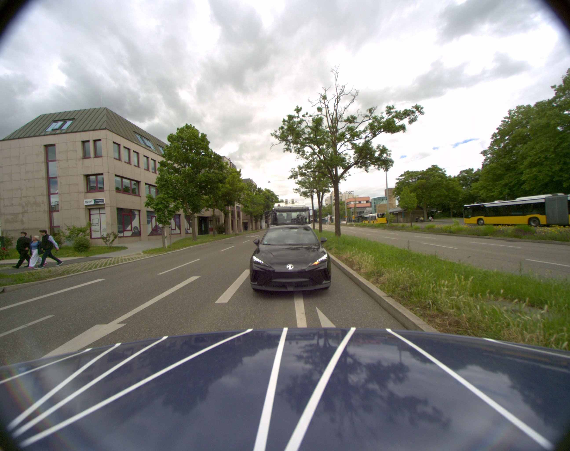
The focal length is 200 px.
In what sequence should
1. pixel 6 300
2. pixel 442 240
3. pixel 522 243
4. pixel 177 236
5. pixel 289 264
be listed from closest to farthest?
pixel 289 264
pixel 6 300
pixel 522 243
pixel 442 240
pixel 177 236

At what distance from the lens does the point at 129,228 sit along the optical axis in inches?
847

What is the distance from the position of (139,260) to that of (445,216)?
8232 cm

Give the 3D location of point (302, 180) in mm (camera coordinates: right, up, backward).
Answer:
(2170, 6247, -26656)

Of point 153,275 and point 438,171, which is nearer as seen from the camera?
point 153,275

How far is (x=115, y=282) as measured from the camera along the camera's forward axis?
250 inches

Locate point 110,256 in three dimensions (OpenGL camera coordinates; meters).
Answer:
(-11.93, -1.95, -13.56)

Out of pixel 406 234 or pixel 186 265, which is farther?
pixel 406 234

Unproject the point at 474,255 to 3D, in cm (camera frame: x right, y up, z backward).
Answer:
(814, -121, -866)

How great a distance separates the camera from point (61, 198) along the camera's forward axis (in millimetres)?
19609

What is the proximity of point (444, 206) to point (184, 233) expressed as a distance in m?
87.6

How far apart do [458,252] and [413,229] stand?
17346 mm

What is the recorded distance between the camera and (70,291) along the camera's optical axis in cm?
560

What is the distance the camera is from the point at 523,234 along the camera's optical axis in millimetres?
13259

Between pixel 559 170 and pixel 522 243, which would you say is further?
pixel 559 170

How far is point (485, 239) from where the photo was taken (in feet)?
49.3

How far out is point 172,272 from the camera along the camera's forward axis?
7434 millimetres

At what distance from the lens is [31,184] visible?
1991 cm

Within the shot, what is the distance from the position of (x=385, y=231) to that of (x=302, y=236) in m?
27.5

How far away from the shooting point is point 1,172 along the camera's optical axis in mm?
20249

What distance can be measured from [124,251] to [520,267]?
22207 mm

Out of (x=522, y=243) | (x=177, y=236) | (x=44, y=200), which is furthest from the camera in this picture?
(x=177, y=236)

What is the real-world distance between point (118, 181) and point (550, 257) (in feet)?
109
